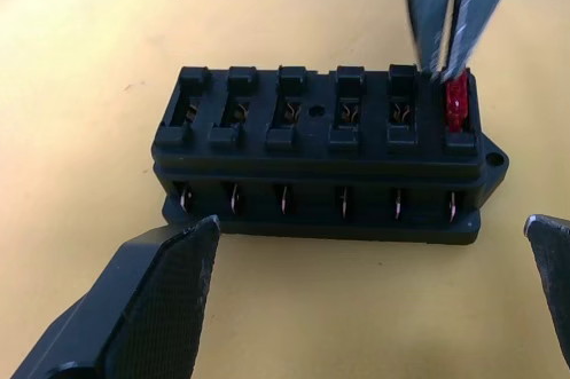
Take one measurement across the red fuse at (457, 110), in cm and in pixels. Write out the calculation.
True span ≈ 1.4 cm
Endpoints: (456, 79), (458, 131)
Apparent span = √((458 - 456)² + (131 - 79)²) = 52 px
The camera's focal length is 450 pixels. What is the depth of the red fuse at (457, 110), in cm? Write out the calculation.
Distance = focal length × true span / apparent span = 450 × 1.4 / 52 = 12.1 cm
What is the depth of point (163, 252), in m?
0.074
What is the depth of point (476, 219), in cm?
12.7
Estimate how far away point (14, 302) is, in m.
0.131
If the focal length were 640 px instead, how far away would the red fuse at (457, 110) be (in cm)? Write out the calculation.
Distance = focal length × true span / apparent span = 640 × 1.4 / 52 = 17.2 cm
